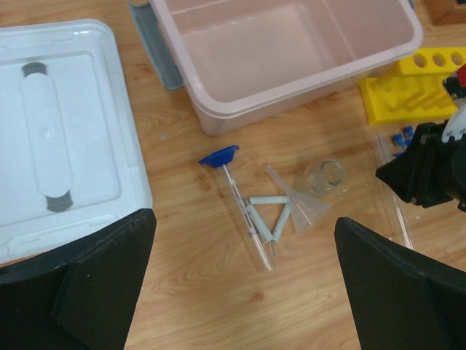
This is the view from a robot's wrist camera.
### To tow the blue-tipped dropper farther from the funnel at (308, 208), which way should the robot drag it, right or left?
left

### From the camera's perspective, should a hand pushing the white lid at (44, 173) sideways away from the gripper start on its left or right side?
right

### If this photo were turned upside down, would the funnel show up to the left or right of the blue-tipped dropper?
left

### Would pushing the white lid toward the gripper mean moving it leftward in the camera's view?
no

